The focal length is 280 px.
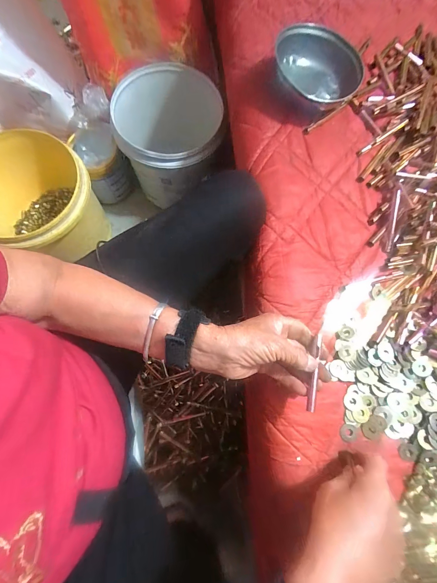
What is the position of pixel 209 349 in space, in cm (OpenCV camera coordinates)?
(-0.9, 6.0, 29.1)

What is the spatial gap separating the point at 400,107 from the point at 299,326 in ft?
1.342

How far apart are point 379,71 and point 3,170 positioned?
0.864 m

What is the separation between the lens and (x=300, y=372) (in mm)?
339

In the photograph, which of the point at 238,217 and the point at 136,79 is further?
the point at 136,79

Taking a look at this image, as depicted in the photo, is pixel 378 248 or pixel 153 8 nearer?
pixel 378 248

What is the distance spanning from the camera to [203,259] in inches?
16.13

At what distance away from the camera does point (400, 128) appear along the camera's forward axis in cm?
44.9

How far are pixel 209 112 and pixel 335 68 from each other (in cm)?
49.2

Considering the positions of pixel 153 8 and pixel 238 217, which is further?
pixel 153 8

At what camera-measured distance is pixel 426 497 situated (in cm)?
33.8

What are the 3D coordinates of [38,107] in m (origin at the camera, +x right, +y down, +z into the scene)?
(-0.484, -0.497, 0.757)

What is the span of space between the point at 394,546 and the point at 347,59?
1.983ft

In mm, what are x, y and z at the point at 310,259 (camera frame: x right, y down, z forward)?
(131, -46, 400)

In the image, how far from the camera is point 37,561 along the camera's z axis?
209mm

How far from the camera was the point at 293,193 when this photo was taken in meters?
0.423

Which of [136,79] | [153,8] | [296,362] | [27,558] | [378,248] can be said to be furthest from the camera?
[136,79]

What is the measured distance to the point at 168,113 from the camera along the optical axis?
83.9 cm

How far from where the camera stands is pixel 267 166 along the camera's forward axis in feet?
1.407

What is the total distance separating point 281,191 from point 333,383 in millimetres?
279

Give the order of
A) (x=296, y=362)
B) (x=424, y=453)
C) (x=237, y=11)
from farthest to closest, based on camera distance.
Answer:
(x=237, y=11) → (x=424, y=453) → (x=296, y=362)

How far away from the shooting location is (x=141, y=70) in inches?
28.09

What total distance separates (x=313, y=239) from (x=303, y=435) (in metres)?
0.265
